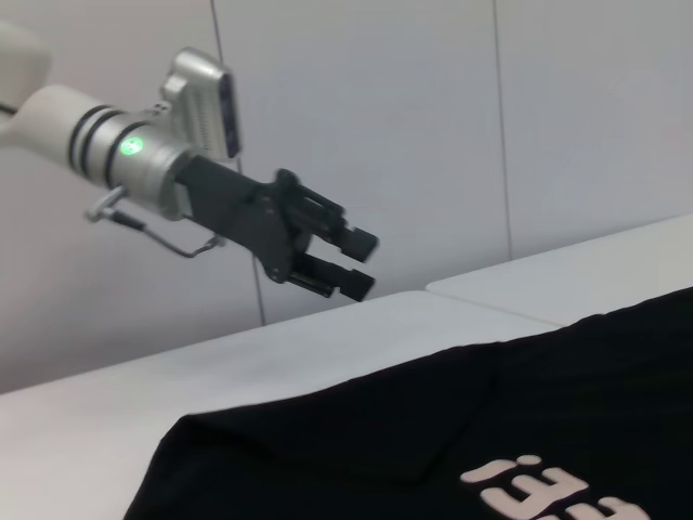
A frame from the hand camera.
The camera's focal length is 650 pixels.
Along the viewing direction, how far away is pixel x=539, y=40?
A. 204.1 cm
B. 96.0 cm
B
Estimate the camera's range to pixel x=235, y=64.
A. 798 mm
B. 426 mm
A
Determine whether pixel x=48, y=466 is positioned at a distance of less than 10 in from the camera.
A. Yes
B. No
B
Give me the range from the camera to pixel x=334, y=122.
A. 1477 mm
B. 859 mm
B
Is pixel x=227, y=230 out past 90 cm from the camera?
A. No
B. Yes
A
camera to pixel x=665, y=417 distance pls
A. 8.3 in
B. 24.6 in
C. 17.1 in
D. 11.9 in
C
